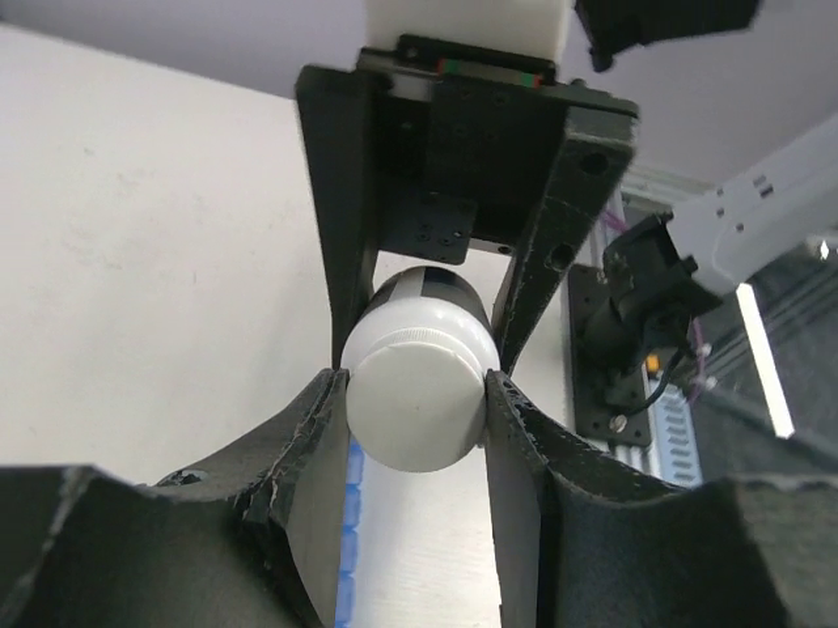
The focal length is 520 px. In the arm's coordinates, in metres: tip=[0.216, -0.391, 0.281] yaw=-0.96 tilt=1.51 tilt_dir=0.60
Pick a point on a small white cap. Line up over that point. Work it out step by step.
Small white cap: at (420, 356)
Where the gripper would land: (419, 381)
Offset right in the picture: about -0.003 m
Offset up in the picture: about -0.001 m
Picture right, in the arm's axes = (cos(yaw), sin(yaw)) = (cos(-0.96), sin(-0.96)) = (0.574, -0.819)
Picture up, in the arm's axes = (-sin(yaw), cos(yaw)) = (0.819, 0.574)
Move = offset right * picture right + offset up * picture up = -0.003 * (0.574, -0.819) + (-0.001) * (0.819, 0.574) = (-0.003, 0.002) m
Target = tip + move = (0.216, -0.391) + (-0.003, 0.002) = (0.213, -0.389) m
Length of the move = sqrt((-0.003)^2 + 0.002^2) = 0.004 m
Already lined up (within 0.02 m)? 0.004 < 0.02, so yes
